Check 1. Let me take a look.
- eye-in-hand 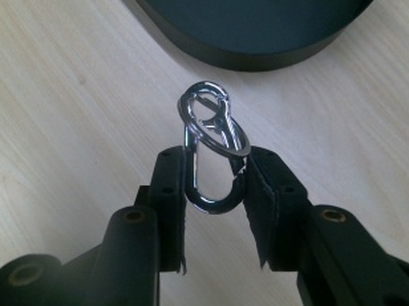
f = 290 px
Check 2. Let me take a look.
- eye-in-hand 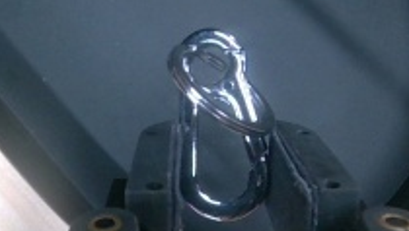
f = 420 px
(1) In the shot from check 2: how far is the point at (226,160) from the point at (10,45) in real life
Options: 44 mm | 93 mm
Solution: 93 mm
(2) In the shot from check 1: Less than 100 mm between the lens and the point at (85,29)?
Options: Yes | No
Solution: No
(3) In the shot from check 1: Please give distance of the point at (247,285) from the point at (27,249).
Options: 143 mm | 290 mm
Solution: 143 mm
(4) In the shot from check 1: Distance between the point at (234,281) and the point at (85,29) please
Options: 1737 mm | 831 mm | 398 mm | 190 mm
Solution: 190 mm
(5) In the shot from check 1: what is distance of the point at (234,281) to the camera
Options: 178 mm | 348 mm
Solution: 178 mm
